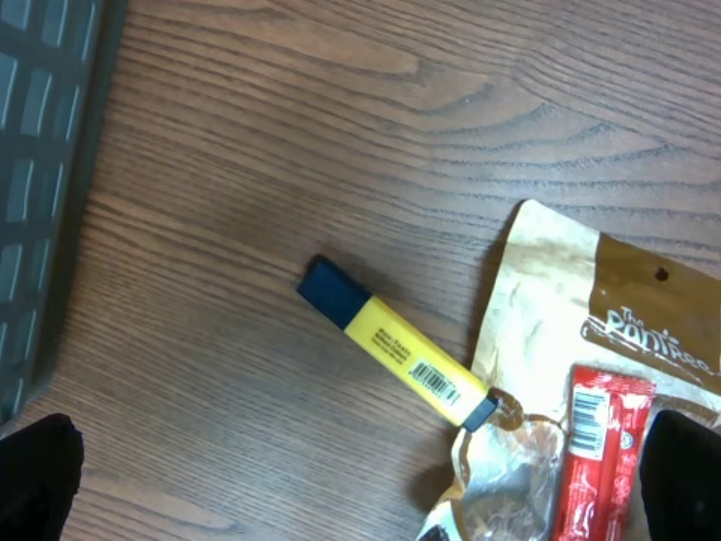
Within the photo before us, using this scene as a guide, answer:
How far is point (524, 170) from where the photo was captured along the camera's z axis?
0.840ft

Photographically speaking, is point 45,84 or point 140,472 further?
point 140,472

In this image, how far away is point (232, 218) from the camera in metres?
0.266

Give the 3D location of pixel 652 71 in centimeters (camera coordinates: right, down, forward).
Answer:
(14.5, -9.9, 24.7)

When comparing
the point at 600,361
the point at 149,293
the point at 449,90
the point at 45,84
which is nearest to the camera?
the point at 45,84

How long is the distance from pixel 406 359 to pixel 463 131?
4.78 inches

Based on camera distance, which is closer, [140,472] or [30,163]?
[30,163]

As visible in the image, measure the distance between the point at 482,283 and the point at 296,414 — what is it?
128 millimetres

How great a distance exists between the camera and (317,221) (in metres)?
0.264

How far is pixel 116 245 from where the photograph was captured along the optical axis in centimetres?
27.0

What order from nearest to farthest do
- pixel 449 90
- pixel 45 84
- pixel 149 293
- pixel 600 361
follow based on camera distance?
pixel 45 84 < pixel 600 361 < pixel 449 90 < pixel 149 293

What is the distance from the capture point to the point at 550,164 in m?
0.255

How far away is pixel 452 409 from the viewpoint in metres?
0.253

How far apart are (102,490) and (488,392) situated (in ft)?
0.787

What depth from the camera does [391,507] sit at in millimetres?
284

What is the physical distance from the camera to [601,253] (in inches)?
9.96

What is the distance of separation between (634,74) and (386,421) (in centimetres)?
22.2

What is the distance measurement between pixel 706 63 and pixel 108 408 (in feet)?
1.222

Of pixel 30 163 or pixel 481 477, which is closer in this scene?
pixel 30 163

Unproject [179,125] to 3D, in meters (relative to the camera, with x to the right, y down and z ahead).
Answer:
(-0.098, -0.079, 0.260)

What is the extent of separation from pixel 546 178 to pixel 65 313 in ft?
0.915

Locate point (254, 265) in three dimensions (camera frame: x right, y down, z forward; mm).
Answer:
(-59, -3, 269)

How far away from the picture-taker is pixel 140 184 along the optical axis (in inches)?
10.44
